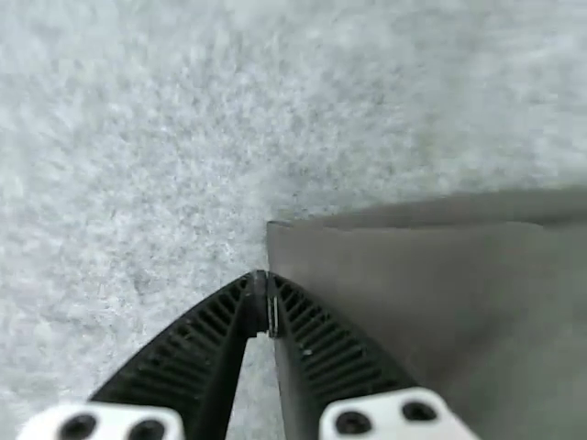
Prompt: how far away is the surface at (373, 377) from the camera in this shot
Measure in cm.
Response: 8.6 cm

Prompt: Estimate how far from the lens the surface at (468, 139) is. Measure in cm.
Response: 16.5 cm

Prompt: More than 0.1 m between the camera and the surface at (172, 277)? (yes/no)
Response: yes

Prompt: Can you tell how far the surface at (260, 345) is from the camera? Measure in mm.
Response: 167 mm

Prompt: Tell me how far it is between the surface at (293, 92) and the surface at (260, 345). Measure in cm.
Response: 10.0 cm

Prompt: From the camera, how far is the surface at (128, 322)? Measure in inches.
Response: 6.4 in

